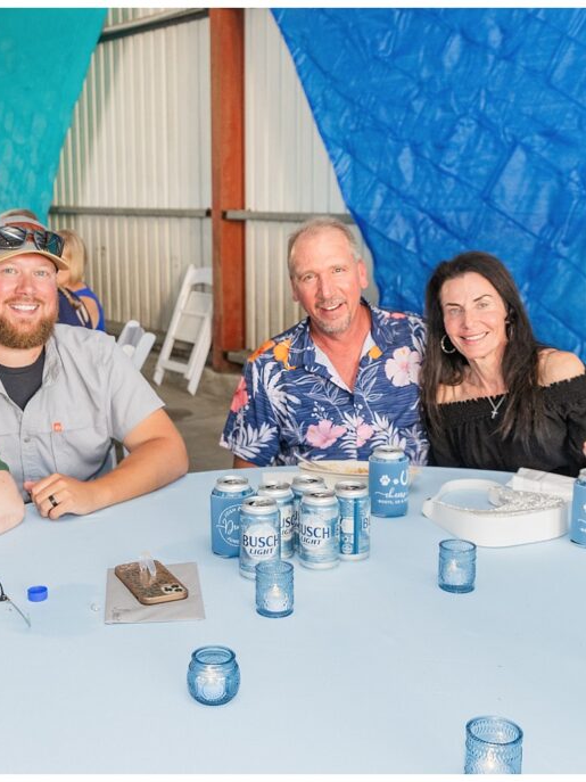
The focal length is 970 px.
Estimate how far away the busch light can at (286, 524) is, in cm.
178.2
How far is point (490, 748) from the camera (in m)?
1.088
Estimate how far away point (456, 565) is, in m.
1.609
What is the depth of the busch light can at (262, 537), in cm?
167.1
